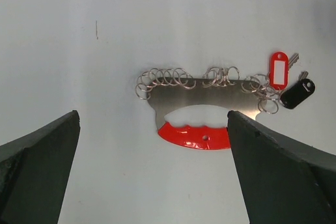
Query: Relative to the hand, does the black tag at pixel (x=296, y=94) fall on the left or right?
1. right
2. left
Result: 1. right
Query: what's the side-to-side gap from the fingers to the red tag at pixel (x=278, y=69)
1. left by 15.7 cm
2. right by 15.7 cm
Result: 2. right by 15.7 cm
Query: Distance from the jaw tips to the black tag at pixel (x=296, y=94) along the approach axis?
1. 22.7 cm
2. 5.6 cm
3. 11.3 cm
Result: 3. 11.3 cm
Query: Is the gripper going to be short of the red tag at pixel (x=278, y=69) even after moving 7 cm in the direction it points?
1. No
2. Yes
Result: 2. Yes
